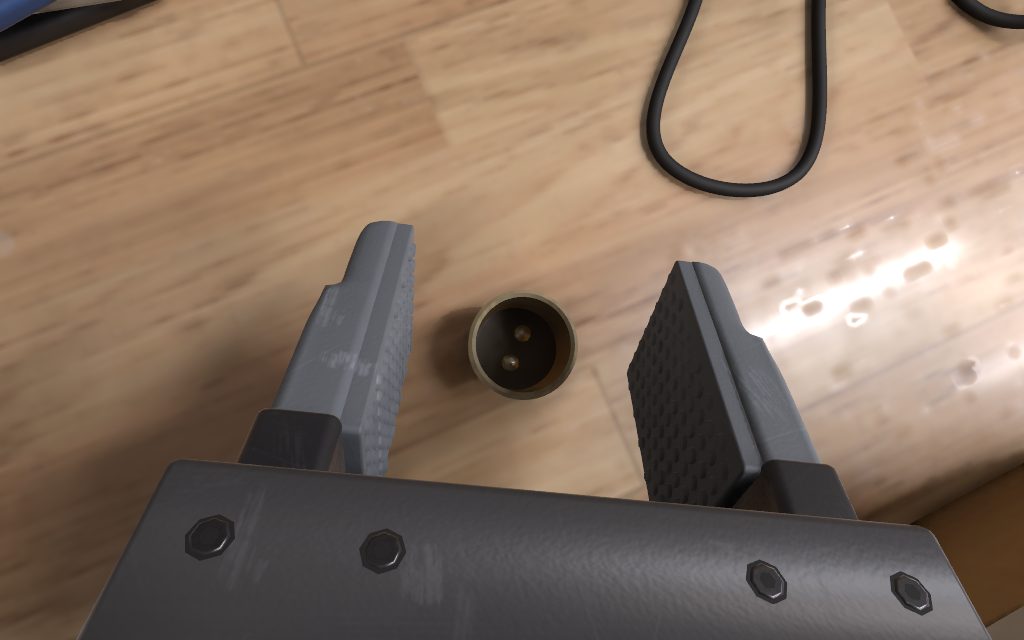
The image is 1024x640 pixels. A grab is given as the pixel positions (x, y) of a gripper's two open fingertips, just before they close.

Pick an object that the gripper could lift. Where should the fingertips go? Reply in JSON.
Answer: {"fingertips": [[476, 272], [557, 424]]}

